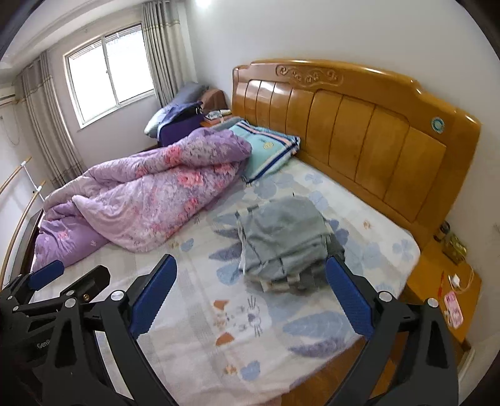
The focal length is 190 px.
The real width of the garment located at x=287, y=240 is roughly 311 mm.
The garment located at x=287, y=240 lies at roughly 565 mm from the camera.
